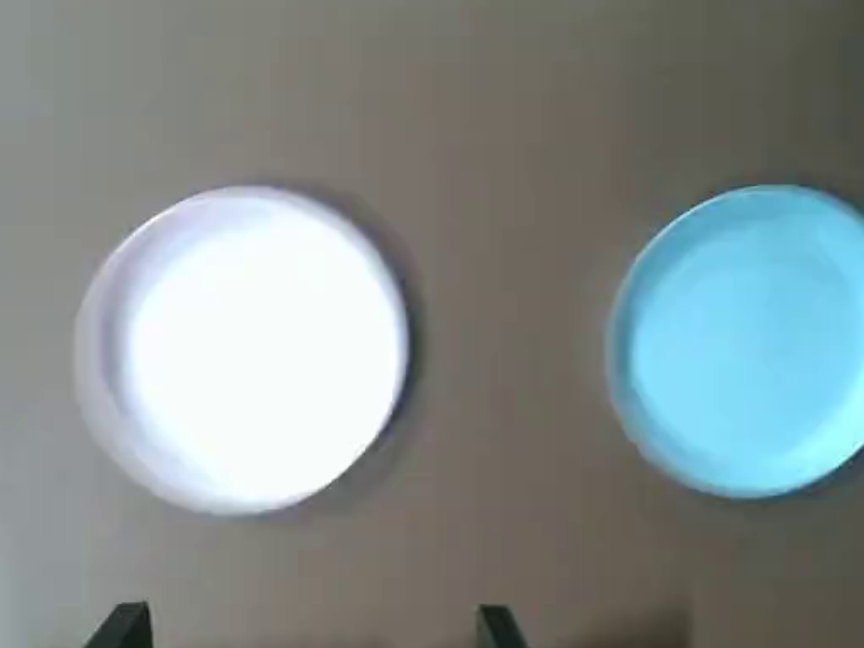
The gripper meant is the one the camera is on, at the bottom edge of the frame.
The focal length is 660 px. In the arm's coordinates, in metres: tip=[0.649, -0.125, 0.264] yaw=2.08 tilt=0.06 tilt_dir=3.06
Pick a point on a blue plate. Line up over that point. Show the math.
Blue plate: at (756, 362)
Going straight down, the gripper lands at: (329, 450)
Gap right in the image ≈ 0.272 m
Gap up in the image ≈ 0.052 m
Image right, in the arm's axes = (cos(yaw), sin(yaw)) = (cos(2.08), sin(2.08)) = (-0.487, 0.873)
Image up, in the arm's axes = (-sin(yaw), cos(yaw)) = (-0.873, -0.487)
Move = gap right × image right + gap up × image up = 0.272 × (-0.487, 0.873) + 0.052 × (-0.873, -0.487) = (-0.178, 0.212) m
Target = tip + move = (0.649, -0.125) + (-0.178, 0.212) = (0.471, 0.087) m
Length of the move = √((-0.178)² + 0.212²) = 0.277 m
Lined up already (within 0.02 m)? 0.277 ≥ 0.02, so no
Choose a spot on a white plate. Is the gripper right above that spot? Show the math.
White plate: at (247, 344)
Going straight down, the gripper lands at: (329, 450)
Gap right in the image ≈ -0.050 m
Gap up in the image ≈ 0.067 m
Image right, in the arm's axes = (cos(yaw), sin(yaw)) = (cos(2.08), sin(2.08)) = (-0.487, 0.873)
Image up, in the arm's axes = (-sin(yaw), cos(yaw)) = (-0.873, -0.487)
Move = gap right × image right + gap up × image up = -0.050 × (-0.487, 0.873) + 0.067 × (-0.873, -0.487) = (-0.034, -0.076) m
Target = tip + move = (0.649, -0.125) + (-0.034, -0.076) = (0.615, -0.201) m
Length of the move = √((-0.034)² + (-0.076)²) = 0.083 m
Lined up (within 0.02 m)? 0.083 ≥ 0.02, so no
